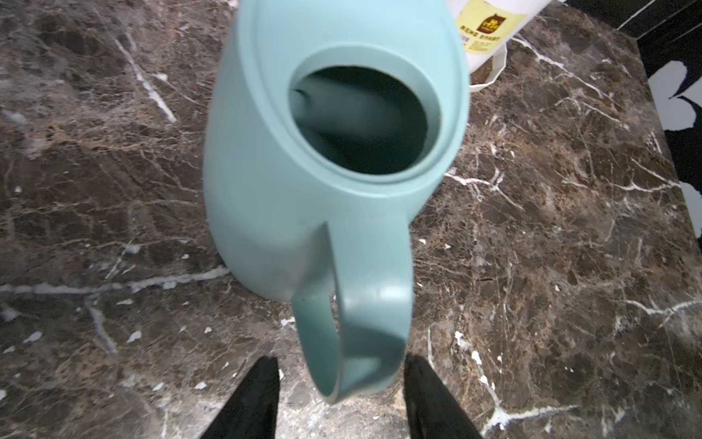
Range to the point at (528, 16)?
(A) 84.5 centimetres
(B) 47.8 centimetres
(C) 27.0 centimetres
(C)
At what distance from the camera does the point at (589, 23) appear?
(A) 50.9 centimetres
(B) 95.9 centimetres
(A)
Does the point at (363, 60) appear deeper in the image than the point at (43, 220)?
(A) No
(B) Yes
(A)
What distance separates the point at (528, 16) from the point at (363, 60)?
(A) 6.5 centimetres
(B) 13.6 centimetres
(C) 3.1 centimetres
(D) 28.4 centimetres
(D)
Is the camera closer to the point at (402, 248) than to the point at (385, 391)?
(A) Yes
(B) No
(A)
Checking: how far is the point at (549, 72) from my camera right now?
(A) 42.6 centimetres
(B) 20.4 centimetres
(A)
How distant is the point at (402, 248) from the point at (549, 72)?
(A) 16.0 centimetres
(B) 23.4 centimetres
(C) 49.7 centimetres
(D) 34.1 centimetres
(C)
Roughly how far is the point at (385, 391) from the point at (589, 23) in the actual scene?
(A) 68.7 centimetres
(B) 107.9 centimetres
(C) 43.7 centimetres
(A)
